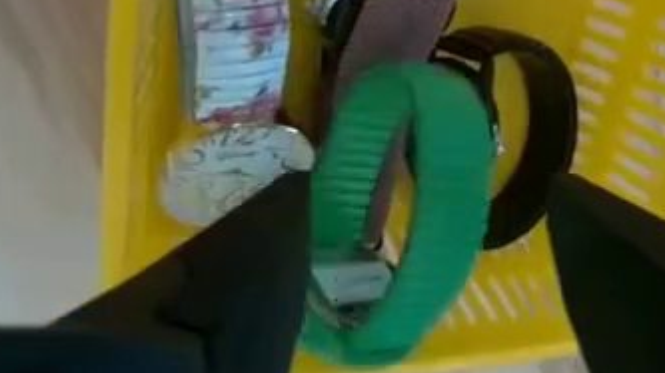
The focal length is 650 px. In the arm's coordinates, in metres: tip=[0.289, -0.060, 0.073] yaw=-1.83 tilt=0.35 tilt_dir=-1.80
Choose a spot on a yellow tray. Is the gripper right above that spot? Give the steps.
Yellow tray: pixel (652, 14)
Spot straight below the gripper: (317, 70)
Error right in the image ≈ 0.093 m
Error up in the image ≈ 0.012 m
Image right, in the arm's axes = (cos(yaw), sin(yaw)) = (cos(-1.83), sin(-1.83)) = (-0.256, -0.967)
Image up, in the arm's axes = (-sin(yaw), cos(yaw)) = (0.967, -0.256)
Move = error right × image right + error up × image up = 0.093 × (-0.256, -0.967) + 0.012 × (0.967, -0.256) = (-0.012, -0.093) m
Target = tip + move = (0.289, -0.060) + (-0.012, -0.093) = (0.277, -0.153) m
Length of the move = √((-0.012)² + (-0.093)²) = 0.094 m
Lined up (within 0.02 m)? 0.094 ≥ 0.02, so no
